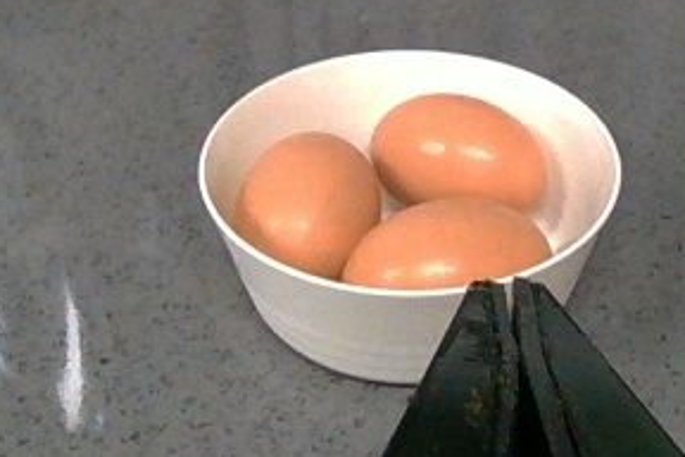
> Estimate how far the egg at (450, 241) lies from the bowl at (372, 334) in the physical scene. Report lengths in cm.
3.0
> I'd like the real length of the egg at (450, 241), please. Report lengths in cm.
4.8
